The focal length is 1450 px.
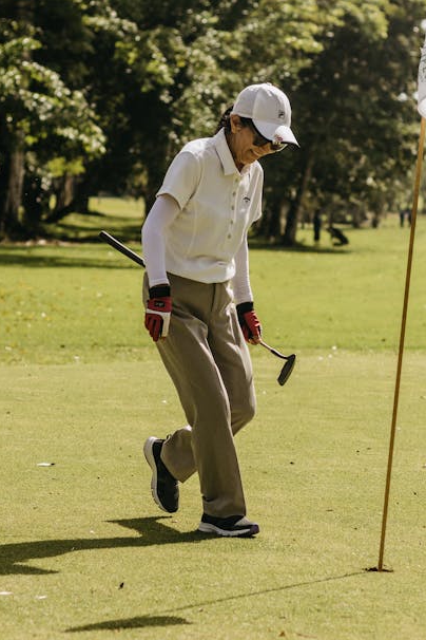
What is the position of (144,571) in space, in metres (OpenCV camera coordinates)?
(-0.31, 1.15, 6.60)

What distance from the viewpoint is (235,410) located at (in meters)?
7.97

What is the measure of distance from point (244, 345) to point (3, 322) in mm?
15045

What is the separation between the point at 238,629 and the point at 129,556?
4.76ft

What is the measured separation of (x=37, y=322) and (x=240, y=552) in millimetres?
16117

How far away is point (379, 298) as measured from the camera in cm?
3234

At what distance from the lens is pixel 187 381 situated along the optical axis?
765 centimetres

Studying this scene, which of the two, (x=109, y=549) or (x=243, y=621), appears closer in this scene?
(x=243, y=621)

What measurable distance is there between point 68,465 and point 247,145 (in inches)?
118

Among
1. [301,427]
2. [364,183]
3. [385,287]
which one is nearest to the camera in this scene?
[301,427]

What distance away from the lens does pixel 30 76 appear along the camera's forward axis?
122ft

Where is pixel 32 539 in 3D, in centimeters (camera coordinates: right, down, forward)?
(-91, 111, 730)

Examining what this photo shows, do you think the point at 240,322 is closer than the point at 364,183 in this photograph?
Yes

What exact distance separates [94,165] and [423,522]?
1830 inches

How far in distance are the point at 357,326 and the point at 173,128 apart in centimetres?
2073

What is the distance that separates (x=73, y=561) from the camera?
6.81m

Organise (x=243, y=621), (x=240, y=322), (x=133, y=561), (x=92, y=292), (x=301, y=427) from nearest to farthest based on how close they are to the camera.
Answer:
(x=243, y=621) → (x=133, y=561) → (x=240, y=322) → (x=301, y=427) → (x=92, y=292)

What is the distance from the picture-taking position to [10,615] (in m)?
5.78

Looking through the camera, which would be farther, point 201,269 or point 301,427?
point 301,427

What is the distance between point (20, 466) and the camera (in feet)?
30.9

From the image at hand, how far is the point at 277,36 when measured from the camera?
44343mm

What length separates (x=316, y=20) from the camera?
153 ft

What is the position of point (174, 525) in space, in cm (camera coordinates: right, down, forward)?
(-21, 112, 788)
